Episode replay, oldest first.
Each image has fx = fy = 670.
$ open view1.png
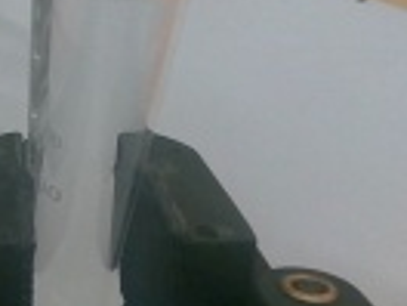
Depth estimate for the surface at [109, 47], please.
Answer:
0.069 metres
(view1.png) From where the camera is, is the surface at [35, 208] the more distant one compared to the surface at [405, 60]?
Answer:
no
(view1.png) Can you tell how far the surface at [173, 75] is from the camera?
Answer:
0.307 metres
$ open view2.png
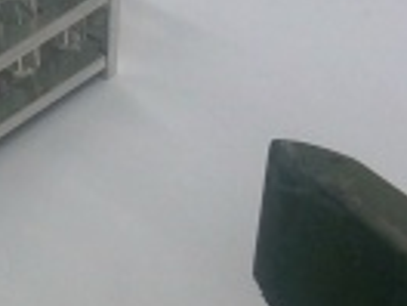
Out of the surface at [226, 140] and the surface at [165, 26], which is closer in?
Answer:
the surface at [226, 140]
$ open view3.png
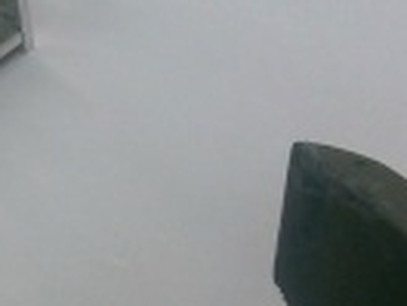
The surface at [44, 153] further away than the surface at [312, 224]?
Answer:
yes
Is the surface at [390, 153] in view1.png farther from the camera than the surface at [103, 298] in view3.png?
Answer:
yes
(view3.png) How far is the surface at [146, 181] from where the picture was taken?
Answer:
0.249 metres
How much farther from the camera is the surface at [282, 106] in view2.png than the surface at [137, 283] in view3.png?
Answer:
0.062 metres
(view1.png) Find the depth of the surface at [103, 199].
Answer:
0.083 metres
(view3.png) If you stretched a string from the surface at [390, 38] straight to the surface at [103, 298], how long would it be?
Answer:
0.174 metres
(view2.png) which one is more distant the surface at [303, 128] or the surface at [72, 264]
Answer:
the surface at [303, 128]
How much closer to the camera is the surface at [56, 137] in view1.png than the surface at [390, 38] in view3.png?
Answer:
0.236 metres
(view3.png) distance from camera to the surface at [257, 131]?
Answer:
0.271 metres
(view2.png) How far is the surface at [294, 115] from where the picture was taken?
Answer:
0.277 metres
